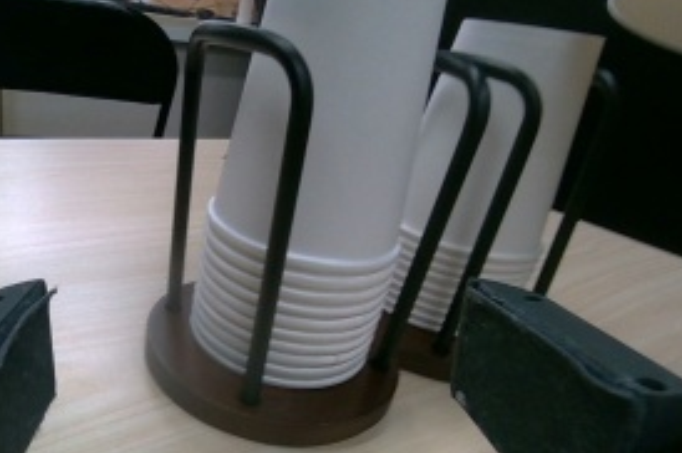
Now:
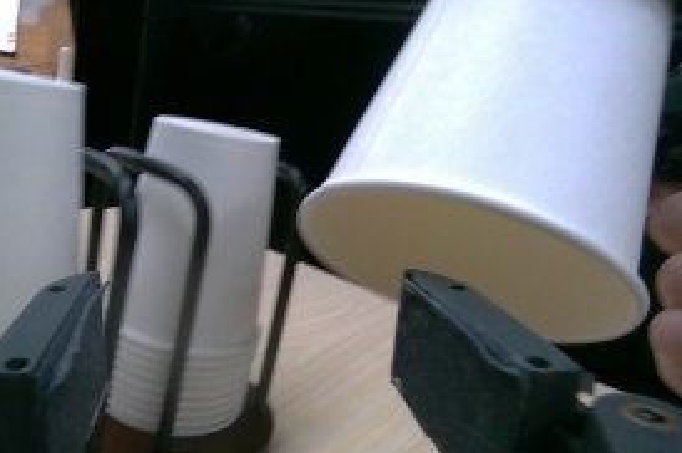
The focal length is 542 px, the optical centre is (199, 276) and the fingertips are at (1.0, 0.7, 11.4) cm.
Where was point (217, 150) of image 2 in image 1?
[540, 51]
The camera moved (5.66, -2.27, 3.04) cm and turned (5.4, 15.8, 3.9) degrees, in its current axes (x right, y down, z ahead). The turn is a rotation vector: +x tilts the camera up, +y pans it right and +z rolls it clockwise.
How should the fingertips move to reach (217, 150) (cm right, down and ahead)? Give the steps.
Match in image 1: (540, 51)
Lens distortion: small
With the camera's turn undone = (540, 51) rotated by (-5.4, -15.8, -3.9) degrees = (340, 116)
Shift in x = 340 − 217 = 123 px
Pixels from centre = 340 − 199 = 141 px
Depth = (focal length × move right − pixels from centre × move ahead) ÷ shift = (542 × 5.66 − 141 × 3.04) ÷ 123 = (3067.72 − 428.64) ÷ 123 = 2639.08 ÷ 123 = 21.5 cm
Right of the camera = (x − centre x) × depth ÷ focal length = (217 − 199) × 21.5 ÷ 542 = 0.7 cm
Down from the camera = (y − centre y) × depth ÷ focal length = (150 − 276) × 21.5 ÷ 542 = -5.0 cm
From the fingertips = (right, down, depth) − fingertips = (0.7, -5.0, 21.5) − (1.0, 0.7, 11.4) = (-0.3, -5.7, 10.1) cm
Between the fingers? no
